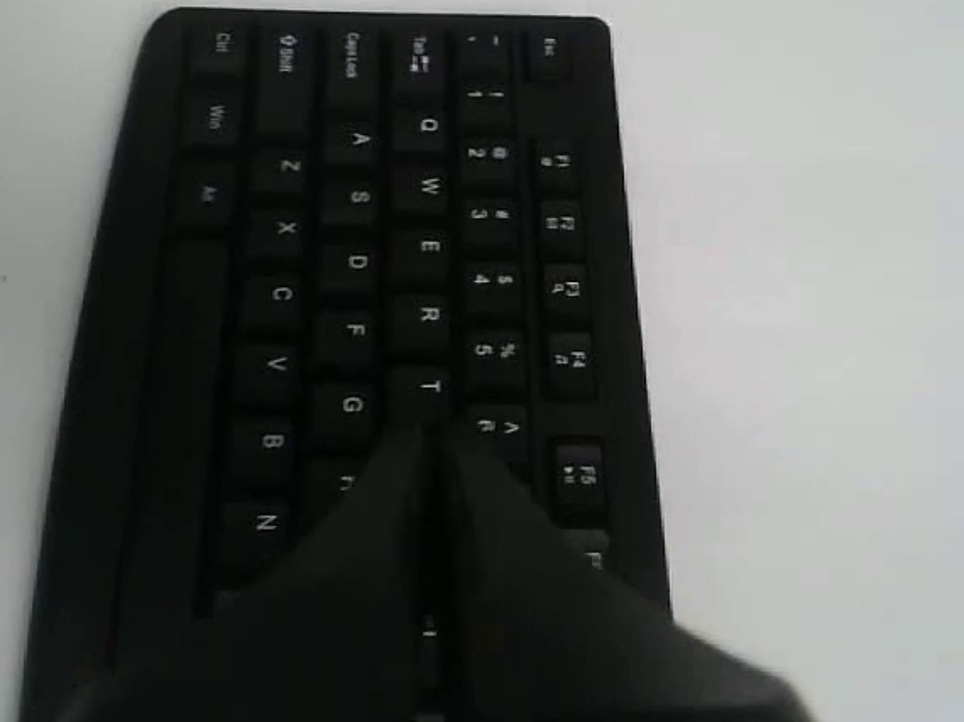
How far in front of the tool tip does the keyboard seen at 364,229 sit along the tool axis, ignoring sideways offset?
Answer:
Around 10.9 centimeters forward.
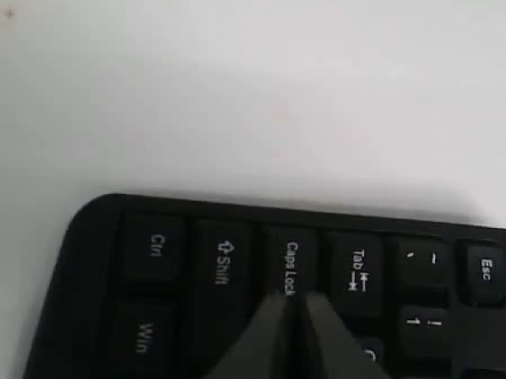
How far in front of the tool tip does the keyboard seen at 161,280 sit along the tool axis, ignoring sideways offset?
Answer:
Around 3.1 centimeters forward.
